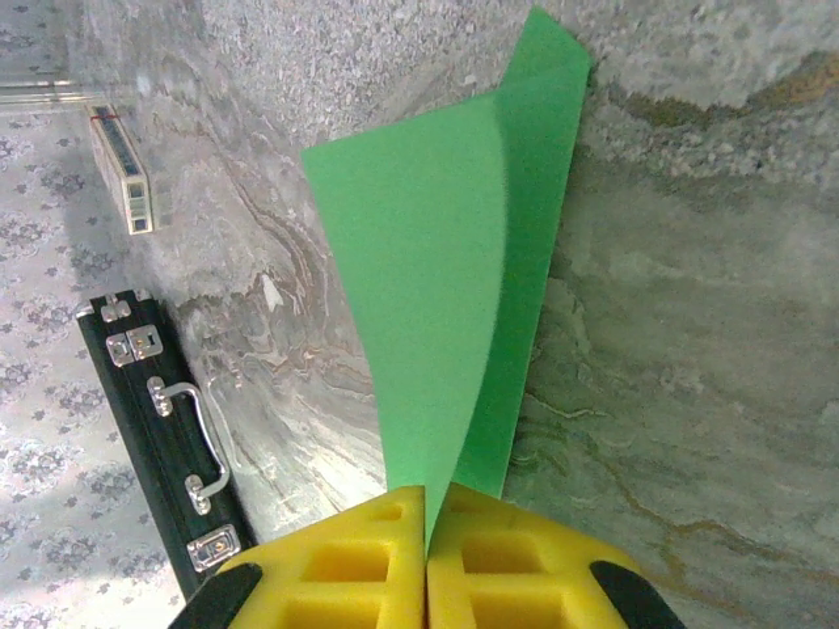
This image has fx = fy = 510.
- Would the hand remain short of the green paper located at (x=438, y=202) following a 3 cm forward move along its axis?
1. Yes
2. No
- 1
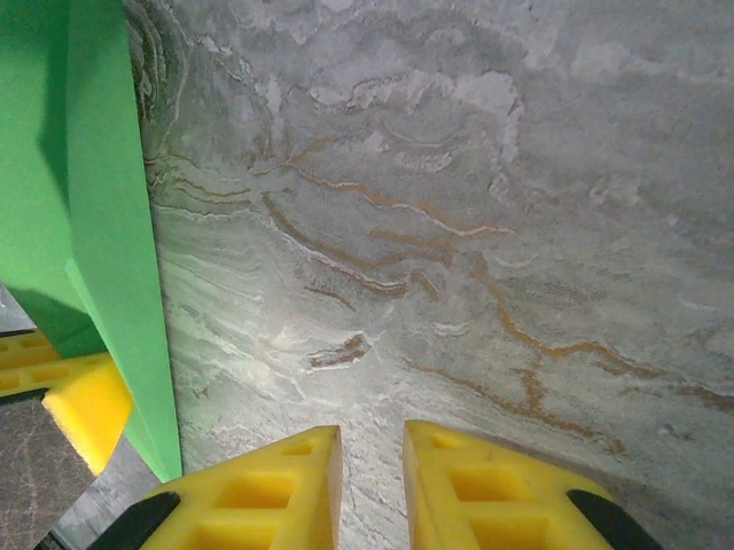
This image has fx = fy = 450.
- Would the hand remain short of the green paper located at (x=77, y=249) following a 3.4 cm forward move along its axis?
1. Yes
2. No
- 1
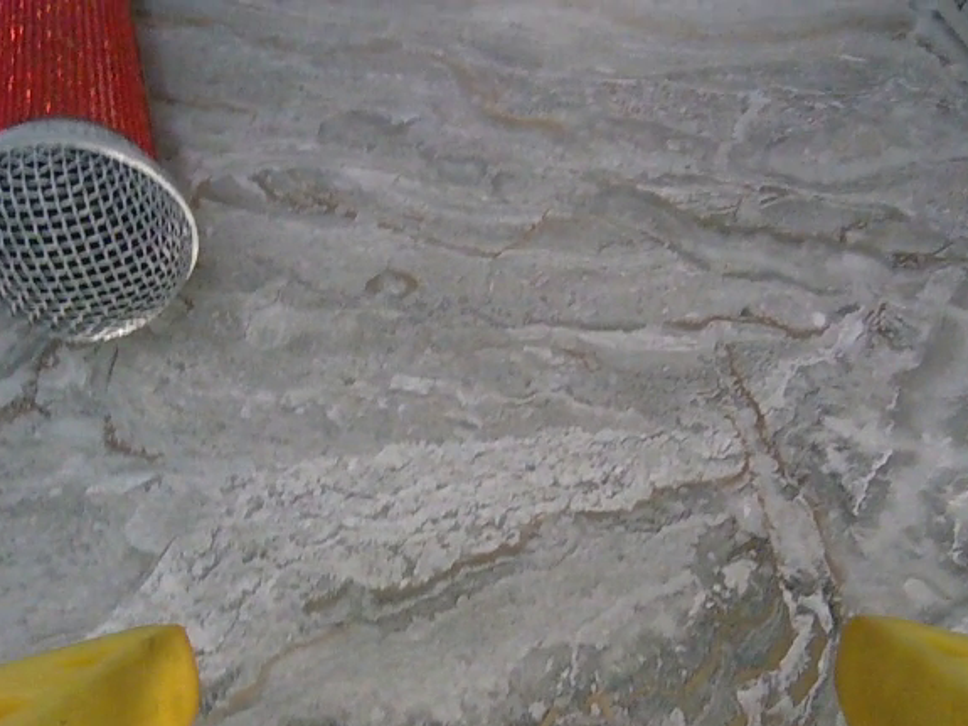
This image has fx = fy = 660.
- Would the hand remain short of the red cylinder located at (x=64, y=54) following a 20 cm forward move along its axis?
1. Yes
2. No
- 2
